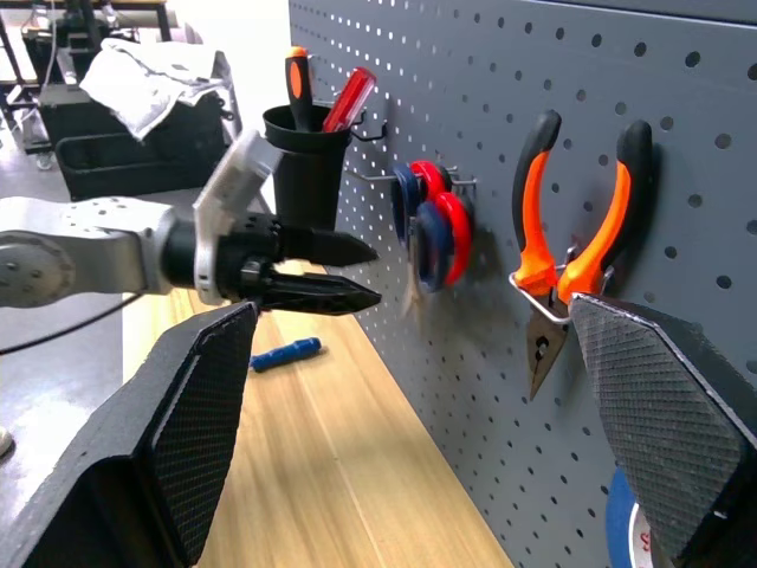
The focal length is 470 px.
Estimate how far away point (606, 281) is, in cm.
22.2
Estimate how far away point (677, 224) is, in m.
0.191
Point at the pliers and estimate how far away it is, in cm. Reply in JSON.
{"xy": [537, 278], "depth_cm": 23.8}
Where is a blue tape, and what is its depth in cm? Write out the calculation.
Position in the image: (434, 231)
Opposite edges: (434, 204), (434, 291)
Size in the image = 291 - 204 = 87 px
Physical size ≈ 6.2 cm
Distance from the camera = focal length × physical size / size in the image = 470 × 6.2 / 87 = 33.5 cm
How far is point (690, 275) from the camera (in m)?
0.190
